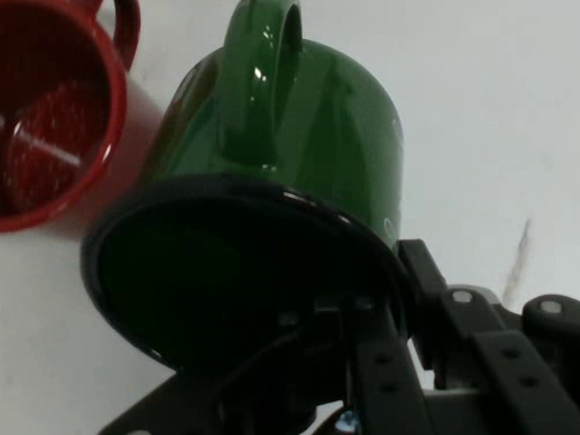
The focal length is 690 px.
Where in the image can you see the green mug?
(289, 154)

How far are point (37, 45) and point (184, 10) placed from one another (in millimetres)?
84

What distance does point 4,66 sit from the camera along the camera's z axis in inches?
12.27

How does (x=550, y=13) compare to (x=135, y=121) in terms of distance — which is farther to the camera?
(x=550, y=13)

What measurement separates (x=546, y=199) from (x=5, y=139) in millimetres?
263

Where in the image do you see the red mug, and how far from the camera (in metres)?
[14, 108], 0.339 metres

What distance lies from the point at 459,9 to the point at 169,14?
5.85 inches

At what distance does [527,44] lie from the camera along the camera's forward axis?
1.142 feet

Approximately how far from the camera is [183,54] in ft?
1.163

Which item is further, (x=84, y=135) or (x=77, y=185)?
(x=84, y=135)

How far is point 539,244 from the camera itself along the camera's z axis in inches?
13.06

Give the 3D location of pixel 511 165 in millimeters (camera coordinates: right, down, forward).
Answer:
(107, -25, 339)

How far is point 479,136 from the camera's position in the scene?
34.2 centimetres

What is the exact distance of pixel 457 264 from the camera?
33.2 cm

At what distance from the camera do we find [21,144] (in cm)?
34.5

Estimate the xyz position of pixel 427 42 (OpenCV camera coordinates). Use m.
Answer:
(0.069, -0.089, 0.352)

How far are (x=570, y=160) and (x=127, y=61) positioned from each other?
0.218m

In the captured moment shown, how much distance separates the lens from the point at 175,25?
358 mm
